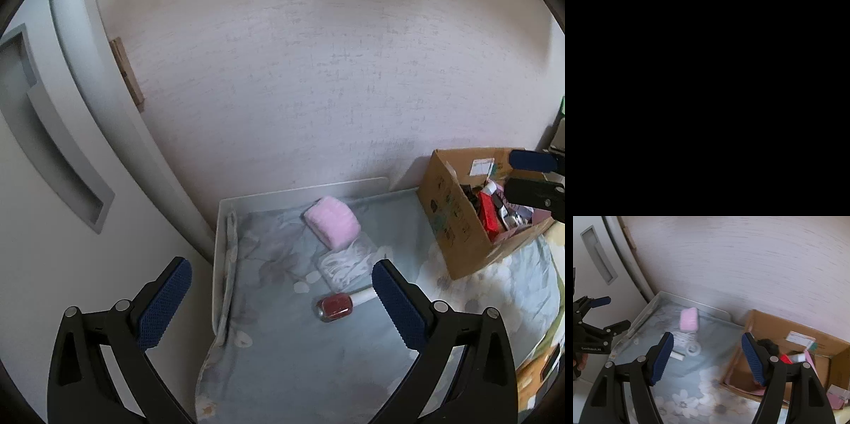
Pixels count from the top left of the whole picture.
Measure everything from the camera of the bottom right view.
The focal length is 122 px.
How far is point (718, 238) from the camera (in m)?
0.186
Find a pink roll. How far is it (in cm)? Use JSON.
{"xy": [689, 320], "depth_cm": 33.1}
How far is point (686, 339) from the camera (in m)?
0.314
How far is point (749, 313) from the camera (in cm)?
28.9
